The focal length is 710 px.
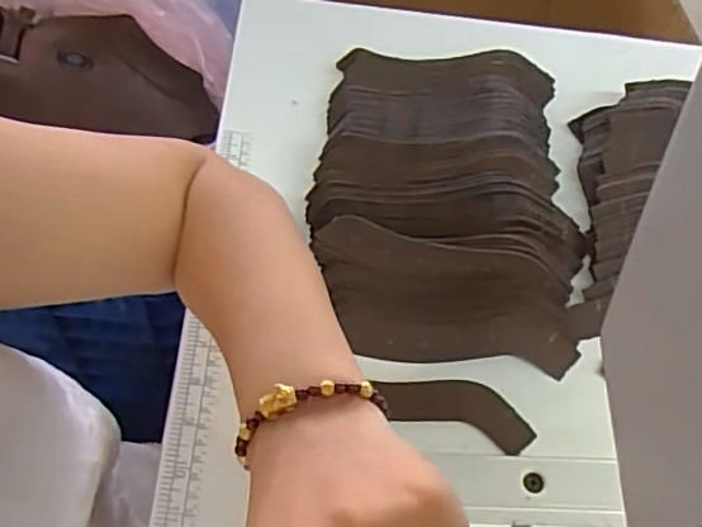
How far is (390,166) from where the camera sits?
0.496 metres

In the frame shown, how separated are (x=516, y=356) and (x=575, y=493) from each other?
0.091 m

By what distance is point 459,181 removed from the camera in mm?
488

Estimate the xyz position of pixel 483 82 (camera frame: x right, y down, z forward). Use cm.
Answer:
(10.3, -14.1, 55.6)

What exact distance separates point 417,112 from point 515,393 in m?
0.219

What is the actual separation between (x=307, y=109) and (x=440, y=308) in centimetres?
20.0

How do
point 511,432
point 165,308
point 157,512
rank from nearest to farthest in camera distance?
point 157,512
point 511,432
point 165,308

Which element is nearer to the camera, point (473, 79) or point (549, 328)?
point (549, 328)

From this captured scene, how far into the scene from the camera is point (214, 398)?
43.6 centimetres

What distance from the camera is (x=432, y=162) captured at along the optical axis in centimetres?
49.6

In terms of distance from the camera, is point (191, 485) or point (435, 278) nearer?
point (191, 485)

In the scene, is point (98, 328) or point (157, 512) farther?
point (98, 328)

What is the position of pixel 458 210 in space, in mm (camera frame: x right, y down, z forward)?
(73, -36, 483)

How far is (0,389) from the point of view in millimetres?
287

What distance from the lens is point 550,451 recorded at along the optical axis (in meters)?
0.444

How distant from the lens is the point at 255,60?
58.1 centimetres

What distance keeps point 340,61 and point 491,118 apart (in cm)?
13.8

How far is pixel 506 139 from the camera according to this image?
504 mm

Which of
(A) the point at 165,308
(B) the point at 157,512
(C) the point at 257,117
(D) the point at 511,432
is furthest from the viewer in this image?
(A) the point at 165,308

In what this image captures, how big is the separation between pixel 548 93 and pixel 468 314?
0.223 m

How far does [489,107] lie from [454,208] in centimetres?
10.1

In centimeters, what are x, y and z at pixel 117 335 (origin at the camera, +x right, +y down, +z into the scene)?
(-25.1, 7.7, 76.3)

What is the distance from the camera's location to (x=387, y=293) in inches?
18.22
